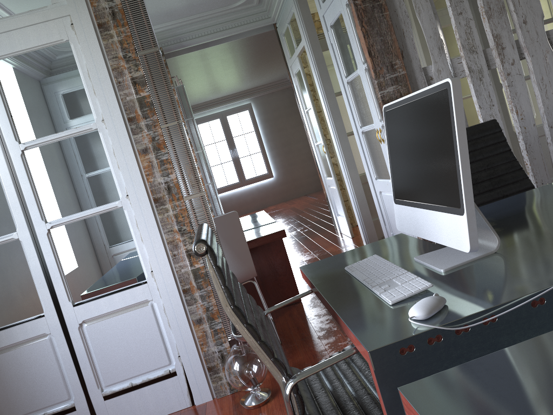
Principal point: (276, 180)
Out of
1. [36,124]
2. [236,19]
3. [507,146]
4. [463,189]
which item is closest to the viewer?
[463,189]

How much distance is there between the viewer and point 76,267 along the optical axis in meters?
2.53

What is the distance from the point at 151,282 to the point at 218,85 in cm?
818

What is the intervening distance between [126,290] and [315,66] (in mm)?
3110

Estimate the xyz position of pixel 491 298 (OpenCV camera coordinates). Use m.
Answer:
(0.46, 0.25, 1.03)

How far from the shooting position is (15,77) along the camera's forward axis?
2486mm

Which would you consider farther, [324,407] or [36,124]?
[36,124]

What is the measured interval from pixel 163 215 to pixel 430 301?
1.77m

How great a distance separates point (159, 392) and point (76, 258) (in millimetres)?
846

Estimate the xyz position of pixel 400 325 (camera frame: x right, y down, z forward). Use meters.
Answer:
(0.27, 0.31, 1.03)

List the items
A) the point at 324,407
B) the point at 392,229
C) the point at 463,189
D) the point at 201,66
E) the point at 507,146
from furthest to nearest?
the point at 201,66 > the point at 392,229 > the point at 507,146 > the point at 324,407 > the point at 463,189

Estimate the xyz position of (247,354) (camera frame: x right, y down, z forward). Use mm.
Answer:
(-145, 859, 2362)

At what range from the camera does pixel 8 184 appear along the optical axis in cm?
247

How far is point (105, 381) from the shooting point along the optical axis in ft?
8.38

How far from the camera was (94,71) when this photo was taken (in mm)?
2504

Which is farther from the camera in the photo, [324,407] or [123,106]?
[123,106]

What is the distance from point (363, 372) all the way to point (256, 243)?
1.92 metres

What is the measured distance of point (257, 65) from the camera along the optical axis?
9440 mm

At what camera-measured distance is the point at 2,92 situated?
248 cm

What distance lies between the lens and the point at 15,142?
248 centimetres

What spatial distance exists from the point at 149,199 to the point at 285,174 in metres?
9.88

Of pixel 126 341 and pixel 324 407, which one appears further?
pixel 126 341

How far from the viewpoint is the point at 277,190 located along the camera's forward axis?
1237cm
